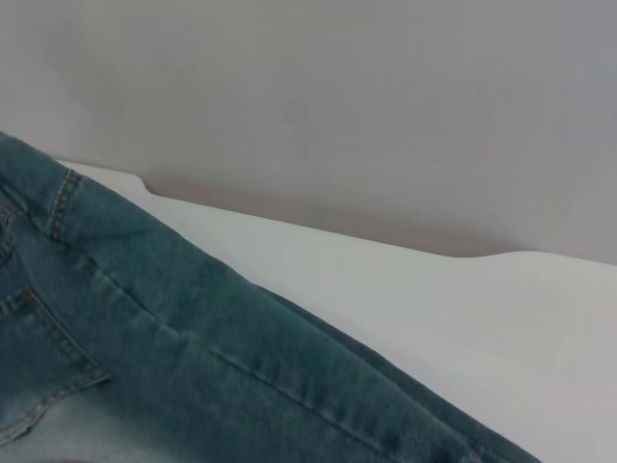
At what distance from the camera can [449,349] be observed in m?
0.342

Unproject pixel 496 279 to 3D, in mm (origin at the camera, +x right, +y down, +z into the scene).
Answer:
(118, 30, 383)

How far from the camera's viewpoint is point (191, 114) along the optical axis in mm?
488

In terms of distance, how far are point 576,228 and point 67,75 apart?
450 millimetres

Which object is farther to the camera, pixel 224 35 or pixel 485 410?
pixel 224 35

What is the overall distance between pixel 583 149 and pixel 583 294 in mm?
88

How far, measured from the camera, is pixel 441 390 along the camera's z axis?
0.321 metres

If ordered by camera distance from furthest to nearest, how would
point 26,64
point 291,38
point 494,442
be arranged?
point 26,64, point 291,38, point 494,442

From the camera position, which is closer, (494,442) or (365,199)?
(494,442)

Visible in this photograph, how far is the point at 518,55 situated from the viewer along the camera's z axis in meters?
0.321

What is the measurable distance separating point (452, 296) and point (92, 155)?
1.366 ft

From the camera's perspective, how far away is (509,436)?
29.2cm

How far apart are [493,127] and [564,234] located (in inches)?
3.43

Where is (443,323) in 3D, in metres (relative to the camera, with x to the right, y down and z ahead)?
(0.079, 0.056, 0.359)

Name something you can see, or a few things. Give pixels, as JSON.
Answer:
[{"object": "denim leg", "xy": [193, 356]}]

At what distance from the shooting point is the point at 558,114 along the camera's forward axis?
0.332 m

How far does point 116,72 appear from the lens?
0.505 metres

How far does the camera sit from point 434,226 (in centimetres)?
42.9
